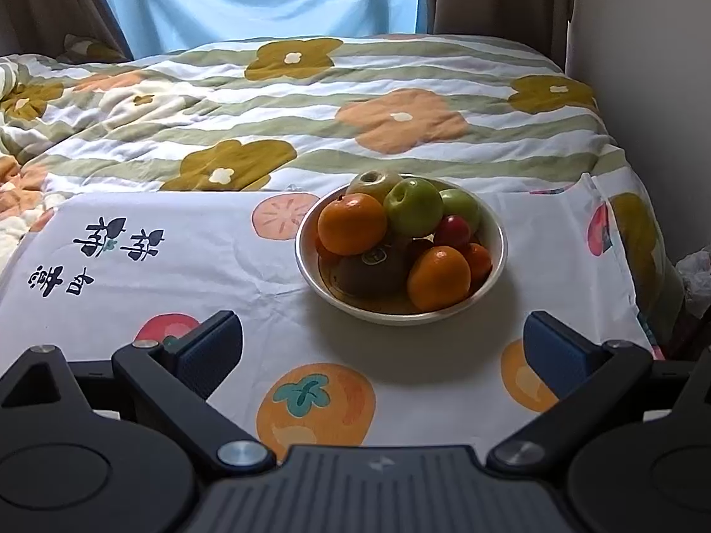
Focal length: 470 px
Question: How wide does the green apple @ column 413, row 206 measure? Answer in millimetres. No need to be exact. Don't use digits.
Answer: Fifty millimetres

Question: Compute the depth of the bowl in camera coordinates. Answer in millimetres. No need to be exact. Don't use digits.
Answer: Four hundred fifty-nine millimetres

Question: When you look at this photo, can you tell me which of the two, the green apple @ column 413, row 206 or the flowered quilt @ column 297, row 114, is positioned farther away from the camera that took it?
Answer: The flowered quilt

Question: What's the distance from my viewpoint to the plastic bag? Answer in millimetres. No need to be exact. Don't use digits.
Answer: Seven hundred sixty-five millimetres

